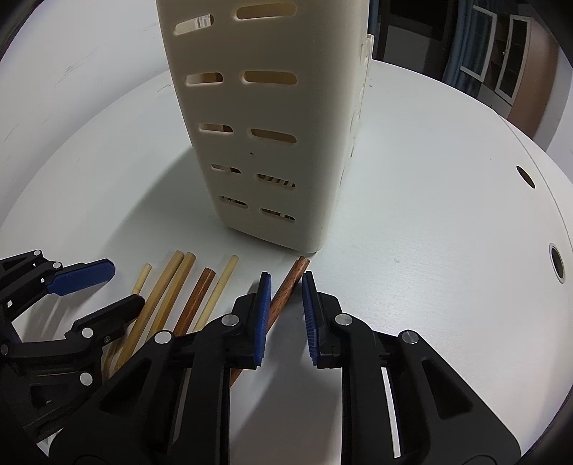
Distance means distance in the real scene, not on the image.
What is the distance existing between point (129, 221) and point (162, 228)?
0.039 meters

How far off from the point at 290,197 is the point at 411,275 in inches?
3.79

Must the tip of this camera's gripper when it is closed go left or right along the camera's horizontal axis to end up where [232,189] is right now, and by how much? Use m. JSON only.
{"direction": "left", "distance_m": 0.028}

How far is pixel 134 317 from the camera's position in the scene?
0.102 m

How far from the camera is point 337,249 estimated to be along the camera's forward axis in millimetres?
137

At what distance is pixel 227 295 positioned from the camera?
0.120m

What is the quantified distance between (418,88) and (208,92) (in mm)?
546

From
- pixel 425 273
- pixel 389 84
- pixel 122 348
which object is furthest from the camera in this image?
pixel 389 84

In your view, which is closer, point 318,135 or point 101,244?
point 318,135

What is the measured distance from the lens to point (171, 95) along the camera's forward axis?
329mm

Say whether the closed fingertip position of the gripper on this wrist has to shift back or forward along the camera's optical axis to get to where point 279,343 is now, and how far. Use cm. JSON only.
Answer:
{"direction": "back", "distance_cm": 2.6}

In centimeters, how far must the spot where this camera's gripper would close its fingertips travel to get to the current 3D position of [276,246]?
2.6

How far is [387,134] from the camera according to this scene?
0.227 meters

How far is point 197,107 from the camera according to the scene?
0.072 meters

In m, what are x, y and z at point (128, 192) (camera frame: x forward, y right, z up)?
(0.169, -0.152, 0.031)

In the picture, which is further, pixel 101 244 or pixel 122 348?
pixel 101 244

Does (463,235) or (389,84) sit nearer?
(463,235)

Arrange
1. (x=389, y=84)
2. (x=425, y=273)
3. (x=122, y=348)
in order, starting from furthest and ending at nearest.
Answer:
(x=389, y=84), (x=425, y=273), (x=122, y=348)

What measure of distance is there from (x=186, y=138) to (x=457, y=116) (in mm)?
497

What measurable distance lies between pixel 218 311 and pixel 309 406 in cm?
7.2

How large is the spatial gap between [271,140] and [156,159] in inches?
7.26

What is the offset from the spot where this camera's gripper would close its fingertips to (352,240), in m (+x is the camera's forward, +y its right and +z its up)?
(0.012, 0.043, 0.027)

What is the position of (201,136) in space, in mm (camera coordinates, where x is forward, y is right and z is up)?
(84, -36, 39)

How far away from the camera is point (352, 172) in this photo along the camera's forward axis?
0.596 feet

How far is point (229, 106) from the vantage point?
2.68 inches

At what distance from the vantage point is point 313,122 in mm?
64

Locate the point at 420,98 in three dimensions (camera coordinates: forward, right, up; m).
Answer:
(0.335, 0.278, 0.265)
